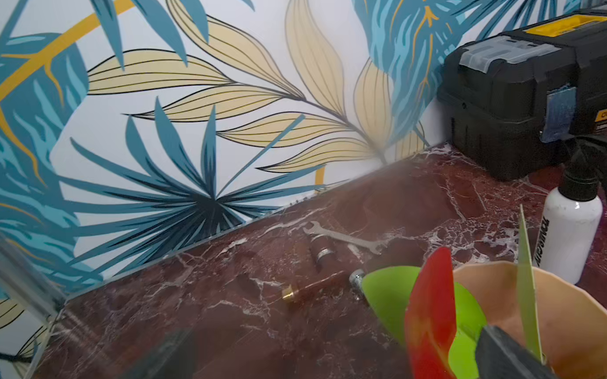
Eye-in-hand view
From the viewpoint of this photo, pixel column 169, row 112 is 49.3 centimeters away.
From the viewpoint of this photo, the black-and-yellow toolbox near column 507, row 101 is 40.1 centimeters away.
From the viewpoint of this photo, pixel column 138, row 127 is 49.3 centimeters away.
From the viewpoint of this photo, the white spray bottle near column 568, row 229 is 28.4 centimeters away.
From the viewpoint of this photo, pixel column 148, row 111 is 48.6 centimeters away.
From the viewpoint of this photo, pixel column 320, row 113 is 55.8 centimeters away.
